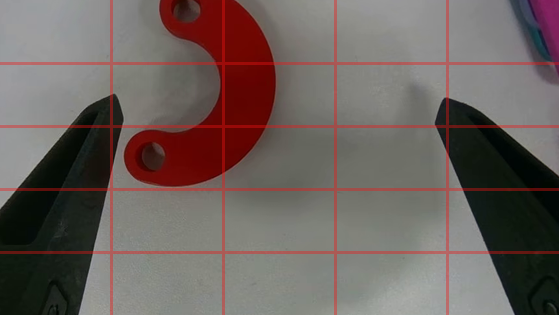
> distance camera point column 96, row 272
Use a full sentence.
From the lens, point column 96, row 272 is about 14.4cm away.
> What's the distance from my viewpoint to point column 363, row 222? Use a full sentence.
The camera sees point column 363, row 222 at a depth of 14.4cm.
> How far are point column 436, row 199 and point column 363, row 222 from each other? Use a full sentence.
The real-world distance between point column 436, row 199 and point column 363, row 222 is approximately 2.5cm.
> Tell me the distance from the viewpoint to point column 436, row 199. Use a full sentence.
The z-distance from the camera to point column 436, row 199 is 14.4cm.
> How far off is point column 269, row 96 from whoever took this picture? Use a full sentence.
The distance between the lens and point column 269, row 96 is 13.4cm.
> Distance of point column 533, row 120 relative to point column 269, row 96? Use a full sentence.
The segment joining point column 269, row 96 and point column 533, row 120 has a length of 8.8cm.
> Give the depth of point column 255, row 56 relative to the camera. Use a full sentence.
Looking through the camera, point column 255, row 56 is about 13.4cm away.
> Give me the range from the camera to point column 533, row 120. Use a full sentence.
The scene depth at point column 533, row 120 is 14.3cm.
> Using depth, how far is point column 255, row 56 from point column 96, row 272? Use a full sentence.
Point column 255, row 56 and point column 96, row 272 sit about 9.2cm from each other.
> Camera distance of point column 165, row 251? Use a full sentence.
The distance from the camera to point column 165, row 251 is 14.3cm.
